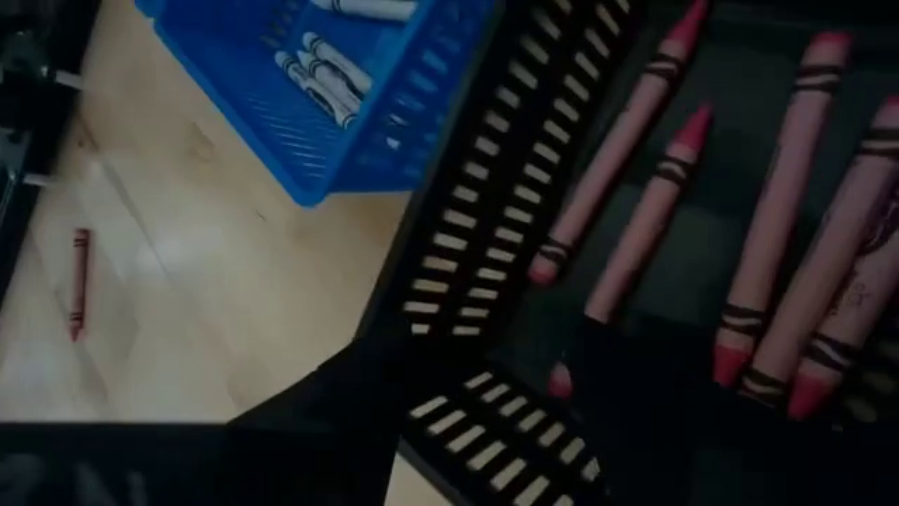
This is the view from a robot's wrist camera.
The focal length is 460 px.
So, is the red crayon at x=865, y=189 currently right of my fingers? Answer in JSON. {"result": true}
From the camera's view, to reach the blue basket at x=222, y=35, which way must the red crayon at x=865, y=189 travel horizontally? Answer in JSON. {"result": "left"}
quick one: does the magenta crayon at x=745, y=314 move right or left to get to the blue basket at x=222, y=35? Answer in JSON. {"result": "left"}
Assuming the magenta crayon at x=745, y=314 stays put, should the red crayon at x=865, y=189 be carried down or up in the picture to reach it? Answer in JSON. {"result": "down"}
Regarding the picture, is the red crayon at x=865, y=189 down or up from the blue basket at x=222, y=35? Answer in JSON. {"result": "down"}
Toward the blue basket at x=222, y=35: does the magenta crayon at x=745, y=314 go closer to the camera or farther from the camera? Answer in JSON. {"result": "farther"}
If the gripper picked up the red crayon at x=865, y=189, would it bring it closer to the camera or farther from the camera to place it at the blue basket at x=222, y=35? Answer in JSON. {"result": "farther"}
